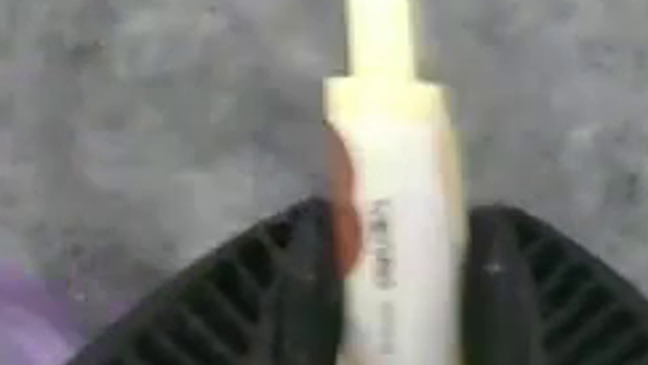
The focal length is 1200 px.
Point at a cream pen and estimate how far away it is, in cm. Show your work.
Pixel: (401, 217)
Endpoints: (345, 324), (459, 317)
Size in the image = √((459 − 345)² + (324 − 317)²) = 114 px
Physical size ≈ 1.1 cm
Depth = focal length × physical size / size in the image = 1200 × 1.1 / 114 = 11.6 cm
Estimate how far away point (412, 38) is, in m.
0.12
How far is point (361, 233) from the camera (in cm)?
11.5
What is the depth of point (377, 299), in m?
0.12
